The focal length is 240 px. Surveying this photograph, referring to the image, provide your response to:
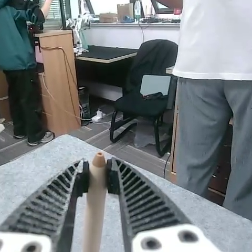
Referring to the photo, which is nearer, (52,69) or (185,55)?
(185,55)

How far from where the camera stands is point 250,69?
2.086 feet

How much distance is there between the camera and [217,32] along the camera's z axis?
64.3 cm

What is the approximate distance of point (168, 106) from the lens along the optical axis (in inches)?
71.17

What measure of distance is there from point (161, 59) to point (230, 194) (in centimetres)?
134.0

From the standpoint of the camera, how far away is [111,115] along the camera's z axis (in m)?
2.547

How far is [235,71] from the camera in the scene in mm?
659

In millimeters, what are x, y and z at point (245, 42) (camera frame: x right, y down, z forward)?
(299, -211, 617)

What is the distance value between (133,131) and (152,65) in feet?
2.018

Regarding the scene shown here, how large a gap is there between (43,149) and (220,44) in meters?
0.572

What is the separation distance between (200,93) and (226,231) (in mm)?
438

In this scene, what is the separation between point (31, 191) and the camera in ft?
1.780

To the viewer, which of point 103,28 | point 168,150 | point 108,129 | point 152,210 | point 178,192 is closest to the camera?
point 152,210

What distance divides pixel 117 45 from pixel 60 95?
924 millimetres

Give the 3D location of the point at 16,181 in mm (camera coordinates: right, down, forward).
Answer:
(-266, 135, 571)

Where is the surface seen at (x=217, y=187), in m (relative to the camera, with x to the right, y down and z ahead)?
(0.491, 0.332, 1.319)

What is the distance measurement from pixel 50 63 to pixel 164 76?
3.085ft

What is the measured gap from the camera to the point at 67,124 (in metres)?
2.244

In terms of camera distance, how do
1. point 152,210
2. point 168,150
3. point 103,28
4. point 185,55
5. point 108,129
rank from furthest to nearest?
point 103,28 → point 108,129 → point 168,150 → point 185,55 → point 152,210

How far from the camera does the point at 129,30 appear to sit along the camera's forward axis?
244.0cm

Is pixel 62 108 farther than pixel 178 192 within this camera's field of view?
Yes

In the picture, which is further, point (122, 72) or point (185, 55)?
point (122, 72)

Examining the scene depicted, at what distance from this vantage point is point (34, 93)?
1.969 m
